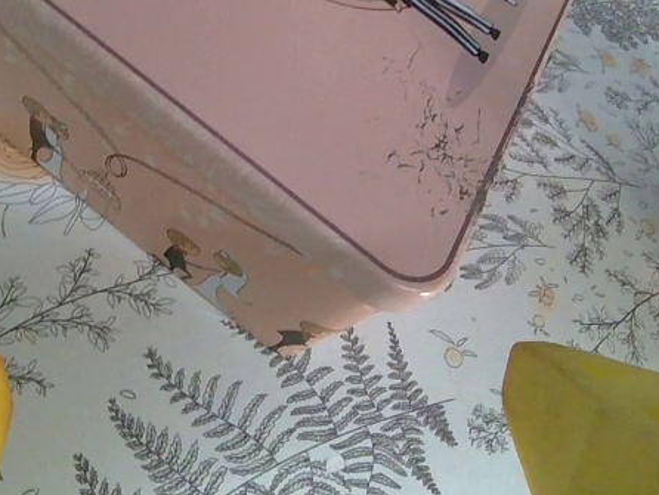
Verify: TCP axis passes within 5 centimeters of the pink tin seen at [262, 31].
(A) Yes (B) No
(A) Yes
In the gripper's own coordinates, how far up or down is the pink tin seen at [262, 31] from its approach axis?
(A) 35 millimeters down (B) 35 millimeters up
(B) 35 millimeters up
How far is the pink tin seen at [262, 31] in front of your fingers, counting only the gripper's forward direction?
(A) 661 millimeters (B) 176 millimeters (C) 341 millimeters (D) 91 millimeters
(D) 91 millimeters
